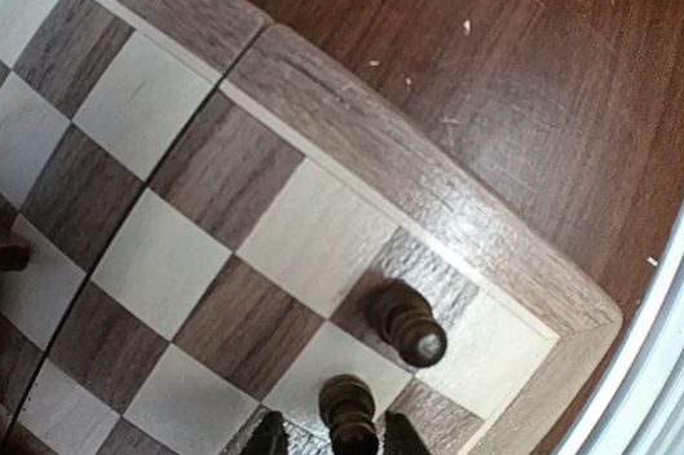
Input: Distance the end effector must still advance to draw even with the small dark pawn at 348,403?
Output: 0.009 meters
